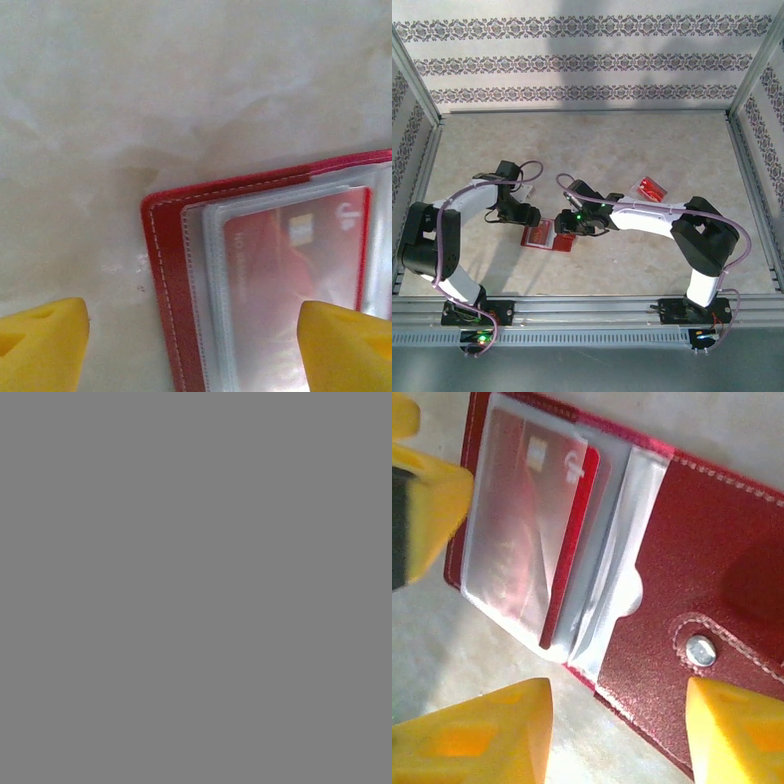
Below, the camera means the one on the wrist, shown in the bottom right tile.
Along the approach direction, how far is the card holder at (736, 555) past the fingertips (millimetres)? 34 millimeters
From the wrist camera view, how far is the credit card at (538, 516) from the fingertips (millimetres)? 80 millimeters
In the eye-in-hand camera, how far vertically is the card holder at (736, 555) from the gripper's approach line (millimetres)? up 21 millimeters
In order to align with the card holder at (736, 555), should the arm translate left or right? right
